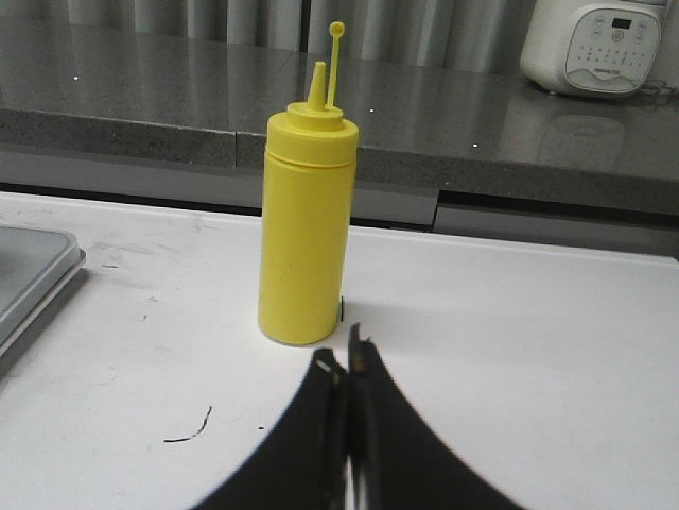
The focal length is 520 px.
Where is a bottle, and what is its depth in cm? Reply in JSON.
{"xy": [312, 142], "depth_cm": 31.7}
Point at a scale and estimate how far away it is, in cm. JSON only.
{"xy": [38, 259], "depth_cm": 39.6}
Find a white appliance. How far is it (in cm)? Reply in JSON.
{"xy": [586, 47], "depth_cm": 86.8}
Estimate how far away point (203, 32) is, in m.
1.10
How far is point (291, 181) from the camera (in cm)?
32.7
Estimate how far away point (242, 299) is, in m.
0.44
